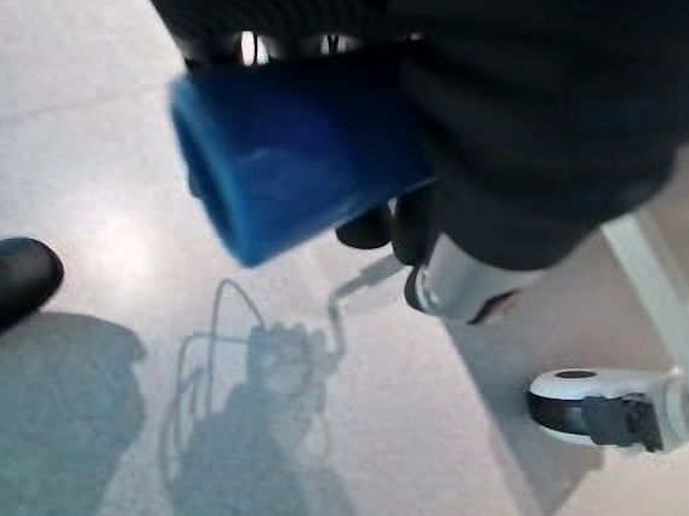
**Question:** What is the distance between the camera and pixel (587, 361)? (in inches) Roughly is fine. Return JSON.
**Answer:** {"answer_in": 20}

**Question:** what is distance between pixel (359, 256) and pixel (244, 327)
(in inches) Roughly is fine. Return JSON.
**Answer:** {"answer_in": 6}

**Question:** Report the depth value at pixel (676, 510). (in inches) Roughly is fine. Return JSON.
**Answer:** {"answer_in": 20}

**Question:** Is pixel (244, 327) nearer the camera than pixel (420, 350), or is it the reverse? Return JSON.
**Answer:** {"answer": "pixel (244, 327)"}

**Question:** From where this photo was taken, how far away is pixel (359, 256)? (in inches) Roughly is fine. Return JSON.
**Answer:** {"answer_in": 16}

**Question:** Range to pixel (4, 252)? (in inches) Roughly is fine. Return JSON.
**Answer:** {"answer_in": 11}

